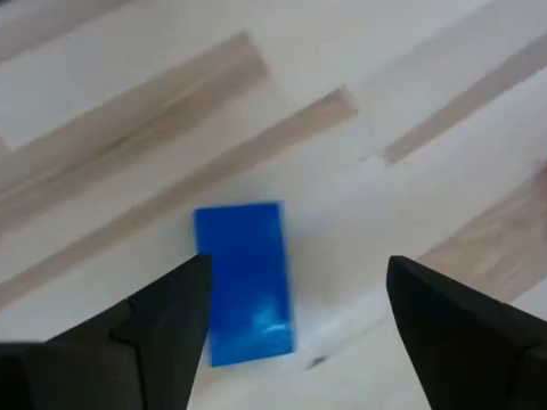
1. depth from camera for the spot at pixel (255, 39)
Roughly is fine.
17 cm
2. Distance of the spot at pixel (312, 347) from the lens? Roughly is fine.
16 cm
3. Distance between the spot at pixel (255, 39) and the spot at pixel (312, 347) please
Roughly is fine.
14 cm
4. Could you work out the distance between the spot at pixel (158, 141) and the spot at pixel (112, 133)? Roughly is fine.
2 cm
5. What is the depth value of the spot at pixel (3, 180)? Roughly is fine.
14 cm
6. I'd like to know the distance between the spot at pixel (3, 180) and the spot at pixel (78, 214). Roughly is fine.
3 cm
